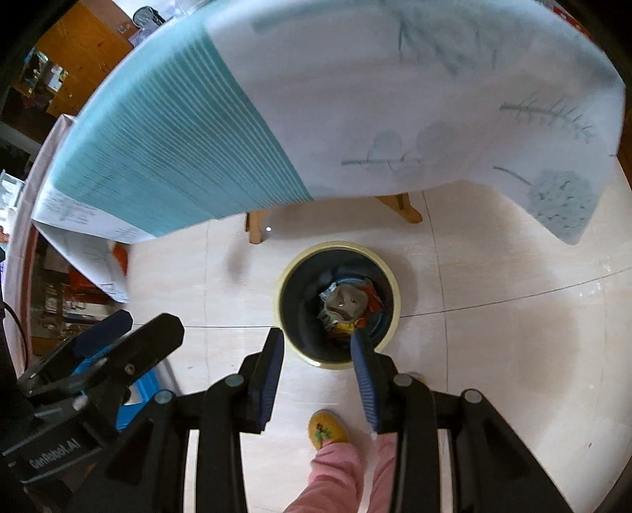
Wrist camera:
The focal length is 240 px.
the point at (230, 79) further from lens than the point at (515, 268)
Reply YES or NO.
NO
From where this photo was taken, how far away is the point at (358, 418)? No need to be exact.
60 centimetres
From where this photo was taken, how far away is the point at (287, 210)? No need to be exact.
77 centimetres
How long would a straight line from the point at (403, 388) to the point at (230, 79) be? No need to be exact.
15 centimetres
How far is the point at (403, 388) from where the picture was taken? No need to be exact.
7 centimetres
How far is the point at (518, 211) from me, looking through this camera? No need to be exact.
57 centimetres
